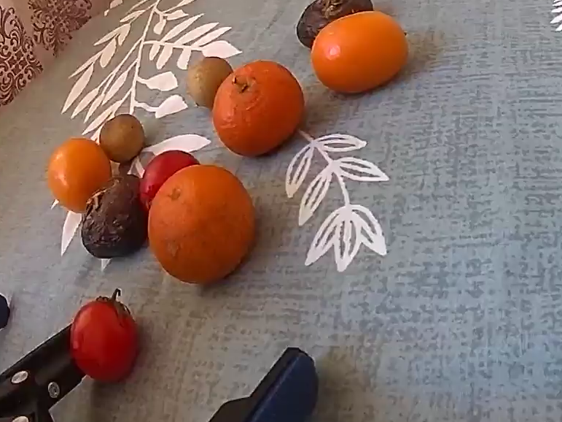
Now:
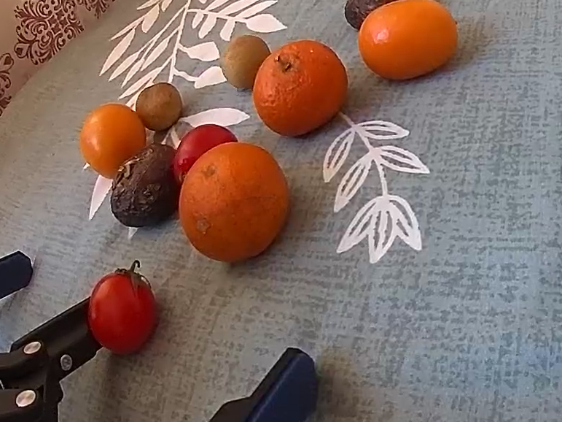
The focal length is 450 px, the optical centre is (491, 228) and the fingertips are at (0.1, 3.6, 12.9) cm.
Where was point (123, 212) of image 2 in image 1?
[94, 244]
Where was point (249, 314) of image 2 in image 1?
[225, 332]
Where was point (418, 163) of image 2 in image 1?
[377, 171]
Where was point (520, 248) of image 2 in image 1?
[483, 244]
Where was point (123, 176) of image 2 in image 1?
[92, 208]
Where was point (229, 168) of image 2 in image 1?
[195, 189]
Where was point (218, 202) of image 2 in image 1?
[186, 224]
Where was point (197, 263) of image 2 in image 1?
[170, 288]
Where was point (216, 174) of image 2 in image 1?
[183, 196]
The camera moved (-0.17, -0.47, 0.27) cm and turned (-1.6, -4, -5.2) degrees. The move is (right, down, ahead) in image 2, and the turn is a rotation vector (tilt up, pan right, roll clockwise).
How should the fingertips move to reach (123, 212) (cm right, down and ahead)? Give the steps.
In image 1: (94, 244)
Lens distortion: too large to triangulate
Depth by eye ≈ 13.6 cm
Right of the camera ≈ -14.9 cm
Down from the camera ≈ -0.6 cm
From the fingertips = (right, down, depth) - fingertips = (-14.9, -0.6, 13.6) - (0.1, 3.6, 12.9) = (-15.0, -4.2, 0.7) cm
Between the fingers? no
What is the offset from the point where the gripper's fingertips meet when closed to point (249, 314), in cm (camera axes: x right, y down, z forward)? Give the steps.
In image 1: (225, 332)
Lens distortion: too large to triangulate
Depth by eye ≈ 12.2 cm
Right of the camera ≈ -7.4 cm
Down from the camera ≈ 2.6 cm
From the fingertips = (right, down, depth) - fingertips = (-7.4, 2.6, 12.2) - (0.1, 3.6, 12.9) = (-7.5, -1.0, -0.7) cm
Between the fingers? no
